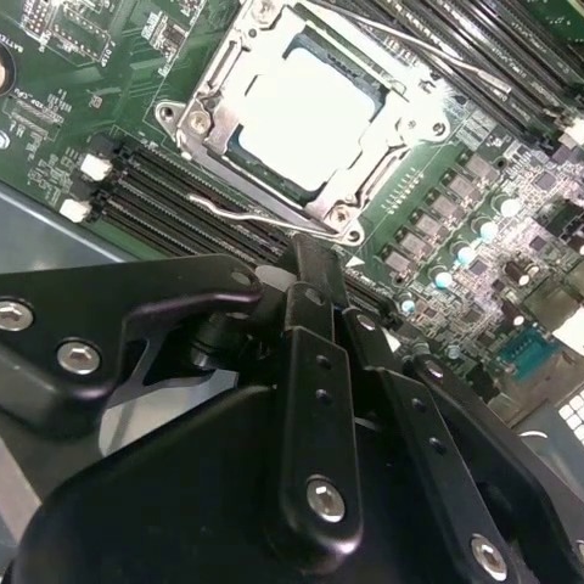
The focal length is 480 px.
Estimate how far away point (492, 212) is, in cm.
21.6
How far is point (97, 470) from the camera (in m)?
0.06
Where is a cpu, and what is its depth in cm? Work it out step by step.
Pixel: (308, 107)
Edge pixels: (253, 84), (355, 155)
Apparent size = sqrt((355 - 253)^2 + (155 - 84)^2) = 124 px
Actual size ≈ 4.9 cm
Depth = focal length * actual size / apparent size = 480 * 4.9 / 124 = 19.0 cm
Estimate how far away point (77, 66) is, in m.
0.19
